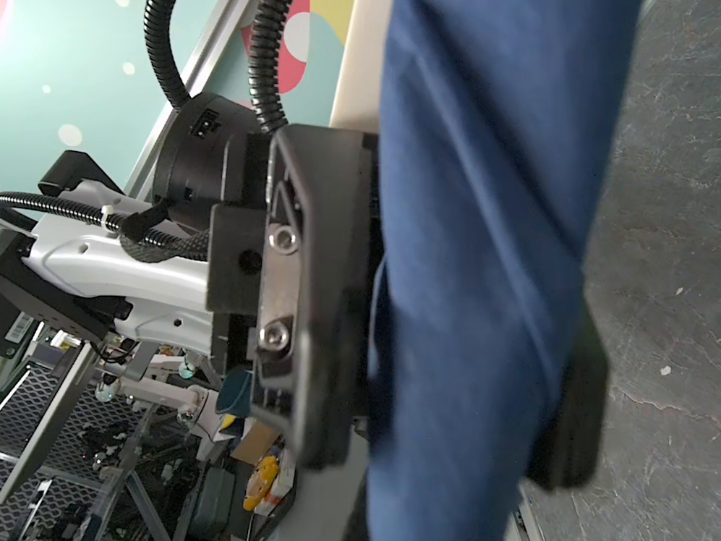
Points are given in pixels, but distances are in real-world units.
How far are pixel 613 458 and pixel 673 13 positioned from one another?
1.480ft

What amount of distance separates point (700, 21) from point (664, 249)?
25.3 centimetres

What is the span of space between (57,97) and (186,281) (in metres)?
0.48

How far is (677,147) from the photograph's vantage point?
1.322 feet

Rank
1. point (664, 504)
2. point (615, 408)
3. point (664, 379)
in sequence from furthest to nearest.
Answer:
point (615, 408)
point (664, 379)
point (664, 504)

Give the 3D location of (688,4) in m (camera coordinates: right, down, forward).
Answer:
(0.358, -0.272, 0.466)

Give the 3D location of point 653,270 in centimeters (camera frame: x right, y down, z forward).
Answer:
(24.4, 0.0, 37.8)

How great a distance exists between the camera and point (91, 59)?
62.3cm

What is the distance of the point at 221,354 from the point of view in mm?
142

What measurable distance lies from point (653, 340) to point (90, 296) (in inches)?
16.04

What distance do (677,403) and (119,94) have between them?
68.1 cm

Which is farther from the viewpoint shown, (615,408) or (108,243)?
(615,408)

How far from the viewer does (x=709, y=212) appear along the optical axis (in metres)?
0.35

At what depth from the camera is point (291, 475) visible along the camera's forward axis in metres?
0.82

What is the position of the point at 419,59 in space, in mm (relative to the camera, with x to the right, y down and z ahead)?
(7, -22, 52)

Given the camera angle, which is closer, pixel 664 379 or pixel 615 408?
pixel 664 379

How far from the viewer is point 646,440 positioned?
33.1cm

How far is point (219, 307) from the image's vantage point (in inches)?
5.49

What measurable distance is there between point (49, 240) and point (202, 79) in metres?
0.34

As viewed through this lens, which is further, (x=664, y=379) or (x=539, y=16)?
(x=664, y=379)

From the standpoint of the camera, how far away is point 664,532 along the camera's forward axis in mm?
298

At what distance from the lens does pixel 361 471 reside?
0.67 metres

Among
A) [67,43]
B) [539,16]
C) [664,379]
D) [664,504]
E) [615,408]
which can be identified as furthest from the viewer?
[67,43]
